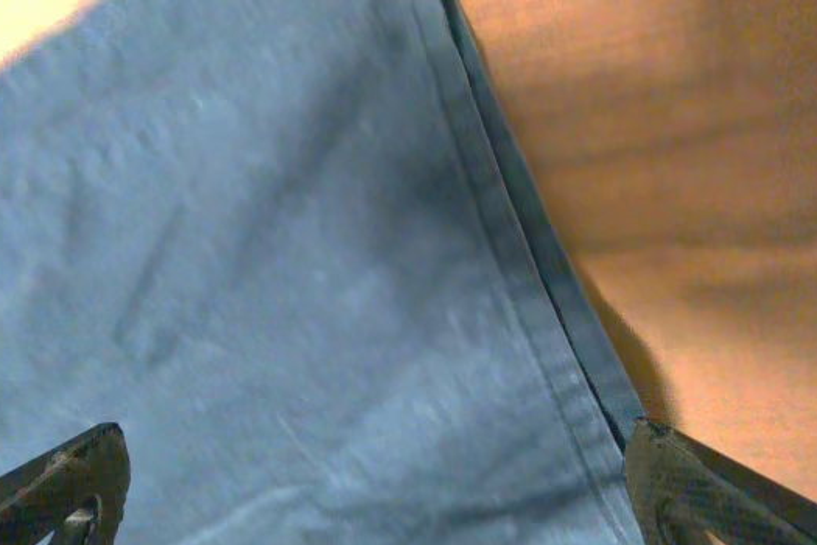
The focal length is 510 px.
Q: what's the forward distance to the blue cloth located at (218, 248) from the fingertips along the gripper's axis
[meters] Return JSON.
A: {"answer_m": 0.12}
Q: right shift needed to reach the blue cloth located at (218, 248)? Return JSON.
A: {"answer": false}
